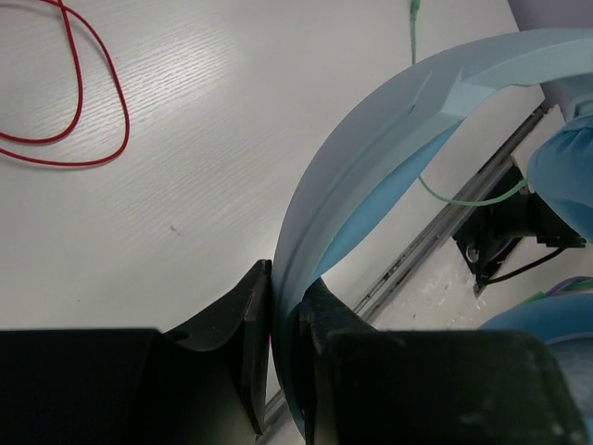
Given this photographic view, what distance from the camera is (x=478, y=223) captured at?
0.535 meters

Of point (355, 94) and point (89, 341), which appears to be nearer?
point (89, 341)

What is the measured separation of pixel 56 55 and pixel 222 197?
0.173 meters

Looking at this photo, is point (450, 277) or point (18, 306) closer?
point (18, 306)

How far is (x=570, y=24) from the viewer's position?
0.582m

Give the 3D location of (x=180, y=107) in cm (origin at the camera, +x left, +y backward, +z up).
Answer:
(10.9, -33.1, 11.0)

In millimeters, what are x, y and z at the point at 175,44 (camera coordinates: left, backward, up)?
(114, -331, 169)

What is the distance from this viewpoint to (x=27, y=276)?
269 mm

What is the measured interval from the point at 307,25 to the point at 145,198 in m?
0.262

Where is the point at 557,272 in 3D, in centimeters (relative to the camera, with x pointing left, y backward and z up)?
(-46.6, -64.8, -8.0)

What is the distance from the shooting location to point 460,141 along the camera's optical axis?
0.527 metres

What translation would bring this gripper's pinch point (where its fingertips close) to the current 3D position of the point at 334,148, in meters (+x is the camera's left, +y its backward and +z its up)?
(-0.016, 0.047, 0.038)

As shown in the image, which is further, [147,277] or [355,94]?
[355,94]

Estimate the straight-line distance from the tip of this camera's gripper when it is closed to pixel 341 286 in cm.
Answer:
27.3

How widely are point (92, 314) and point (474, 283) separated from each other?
487 mm

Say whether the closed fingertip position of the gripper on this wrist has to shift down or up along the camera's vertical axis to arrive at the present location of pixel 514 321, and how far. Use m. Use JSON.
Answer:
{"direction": "down", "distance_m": 0.034}

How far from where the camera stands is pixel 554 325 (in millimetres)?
187

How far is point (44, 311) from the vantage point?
273 millimetres

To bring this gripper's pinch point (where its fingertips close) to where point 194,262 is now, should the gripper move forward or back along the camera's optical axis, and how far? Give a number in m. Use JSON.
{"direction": "forward", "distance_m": 0.182}

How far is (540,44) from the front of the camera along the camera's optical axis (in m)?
0.086

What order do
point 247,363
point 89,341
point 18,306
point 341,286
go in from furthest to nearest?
1. point 341,286
2. point 18,306
3. point 247,363
4. point 89,341

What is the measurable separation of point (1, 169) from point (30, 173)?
1.7cm

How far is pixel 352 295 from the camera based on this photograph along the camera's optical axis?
419 millimetres

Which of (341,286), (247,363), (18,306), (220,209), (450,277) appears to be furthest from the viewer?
(450,277)

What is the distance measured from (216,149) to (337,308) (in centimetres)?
28.5

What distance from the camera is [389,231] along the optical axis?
17.77 inches

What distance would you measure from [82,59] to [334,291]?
323 mm
